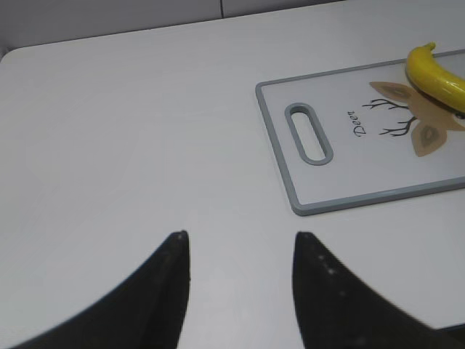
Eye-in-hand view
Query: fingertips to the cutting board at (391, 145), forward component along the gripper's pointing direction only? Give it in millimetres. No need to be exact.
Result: 313
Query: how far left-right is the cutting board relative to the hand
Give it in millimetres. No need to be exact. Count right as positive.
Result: 185
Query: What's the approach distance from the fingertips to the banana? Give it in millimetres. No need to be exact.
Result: 362
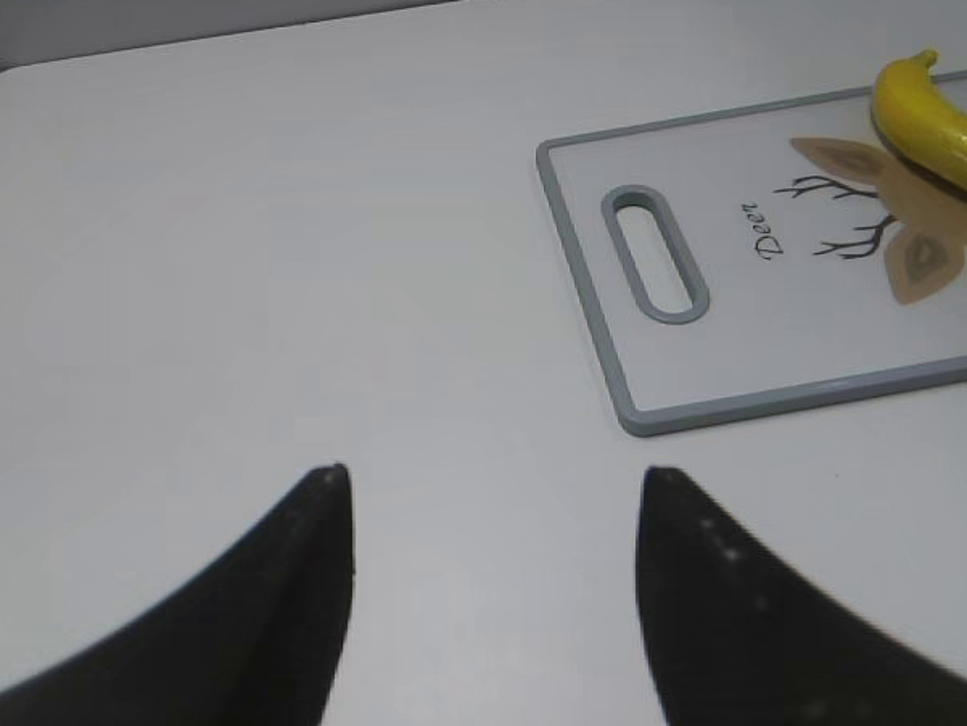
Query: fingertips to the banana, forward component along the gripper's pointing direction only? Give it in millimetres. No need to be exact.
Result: 364
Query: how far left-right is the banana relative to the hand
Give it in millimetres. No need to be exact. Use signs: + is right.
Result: 256
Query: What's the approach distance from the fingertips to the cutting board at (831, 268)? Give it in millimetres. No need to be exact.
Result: 317
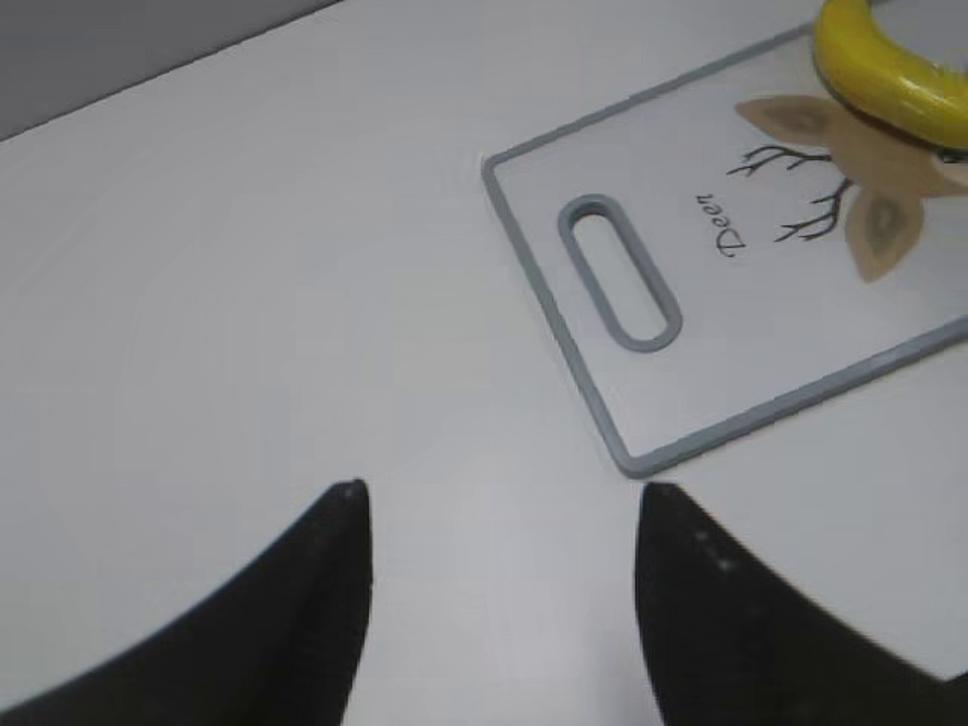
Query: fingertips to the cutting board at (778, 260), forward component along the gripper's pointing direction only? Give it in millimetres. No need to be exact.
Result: 297
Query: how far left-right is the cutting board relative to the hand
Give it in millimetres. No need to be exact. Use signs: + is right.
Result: 155
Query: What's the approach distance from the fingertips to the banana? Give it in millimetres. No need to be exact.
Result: 337
